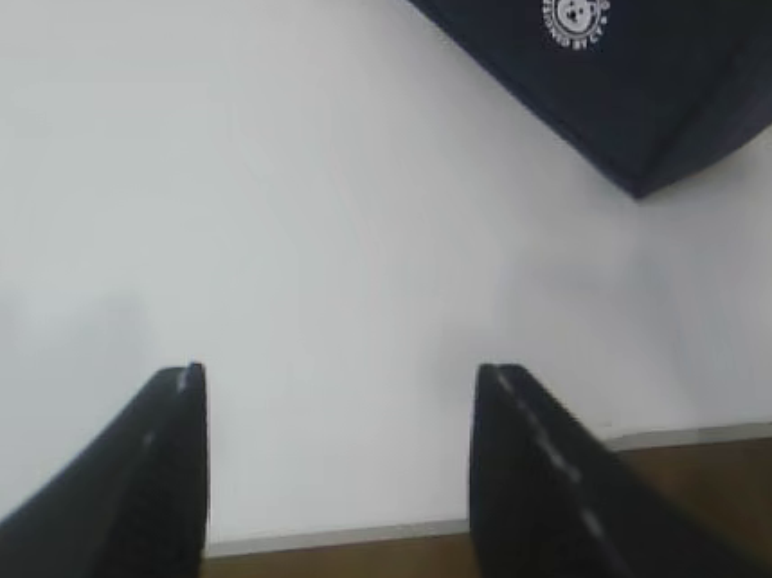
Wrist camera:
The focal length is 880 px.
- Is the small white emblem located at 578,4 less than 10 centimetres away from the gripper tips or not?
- No.
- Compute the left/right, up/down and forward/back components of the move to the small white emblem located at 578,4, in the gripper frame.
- 9.2 centimetres to the right, then 2.3 centimetres up, then 24.5 centimetres forward.
